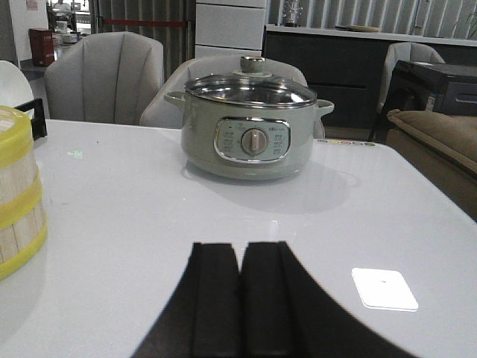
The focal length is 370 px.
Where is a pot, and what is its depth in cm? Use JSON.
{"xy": [250, 127], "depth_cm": 56.0}
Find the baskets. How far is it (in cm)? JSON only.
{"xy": [19, 194], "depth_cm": 38.0}
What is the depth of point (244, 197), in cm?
57.9
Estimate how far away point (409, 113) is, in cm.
158.4
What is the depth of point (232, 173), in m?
0.596
